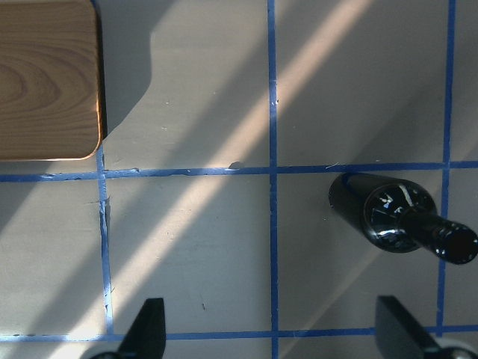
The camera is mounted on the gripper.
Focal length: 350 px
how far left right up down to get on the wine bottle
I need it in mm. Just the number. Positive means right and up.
+127, +14
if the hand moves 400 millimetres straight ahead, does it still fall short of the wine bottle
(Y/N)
N
